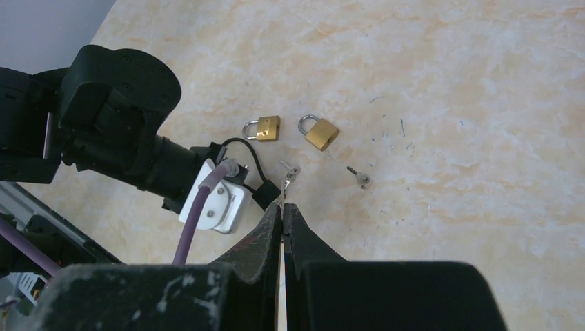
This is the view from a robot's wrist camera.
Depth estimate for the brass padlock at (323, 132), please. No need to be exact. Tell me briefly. Looking through the camera, the brass padlock at (323, 132) is about 40 cm away.
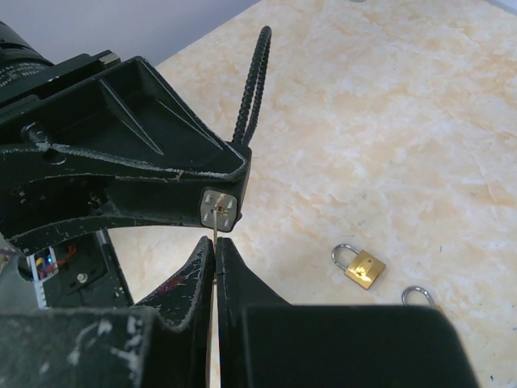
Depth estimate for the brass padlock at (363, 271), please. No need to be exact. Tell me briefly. Looking through the camera, the brass padlock at (363, 271) is about 40 cm away.
